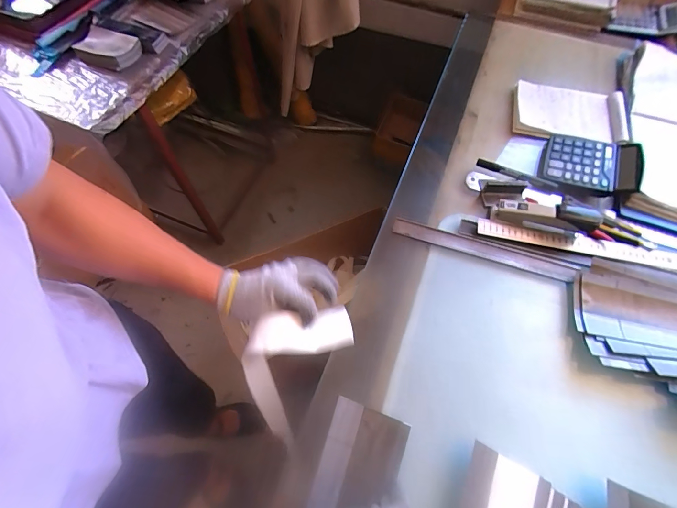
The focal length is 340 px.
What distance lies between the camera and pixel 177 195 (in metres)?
1.608

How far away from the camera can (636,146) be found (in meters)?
0.644

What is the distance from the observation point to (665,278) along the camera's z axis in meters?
0.545

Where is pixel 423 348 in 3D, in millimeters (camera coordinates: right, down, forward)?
(123, 137, 494)

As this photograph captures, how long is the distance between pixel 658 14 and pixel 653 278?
0.997m

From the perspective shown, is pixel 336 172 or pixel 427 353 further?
pixel 336 172

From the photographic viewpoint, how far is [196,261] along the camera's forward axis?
16.94 inches

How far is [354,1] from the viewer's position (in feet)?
3.754

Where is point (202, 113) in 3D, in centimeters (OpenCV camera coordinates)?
(-67.6, -70.2, 169.8)

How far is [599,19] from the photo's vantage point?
963mm

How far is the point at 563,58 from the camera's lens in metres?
0.883

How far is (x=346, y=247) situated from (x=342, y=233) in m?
0.048

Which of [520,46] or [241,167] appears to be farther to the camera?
[241,167]

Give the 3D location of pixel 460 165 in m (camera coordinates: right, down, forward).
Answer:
(0.233, -0.169, 0.649)

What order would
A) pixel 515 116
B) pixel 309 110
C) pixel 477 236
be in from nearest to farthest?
pixel 477 236 → pixel 515 116 → pixel 309 110

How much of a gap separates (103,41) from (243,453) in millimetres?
1189

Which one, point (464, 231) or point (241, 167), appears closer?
point (464, 231)

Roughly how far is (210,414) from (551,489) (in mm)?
1027

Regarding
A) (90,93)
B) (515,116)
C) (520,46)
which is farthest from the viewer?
(520,46)

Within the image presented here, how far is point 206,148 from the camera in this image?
1.704 m

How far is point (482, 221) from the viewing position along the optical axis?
56.7 centimetres

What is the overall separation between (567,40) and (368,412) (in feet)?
3.639

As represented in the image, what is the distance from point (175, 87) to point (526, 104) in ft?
3.790
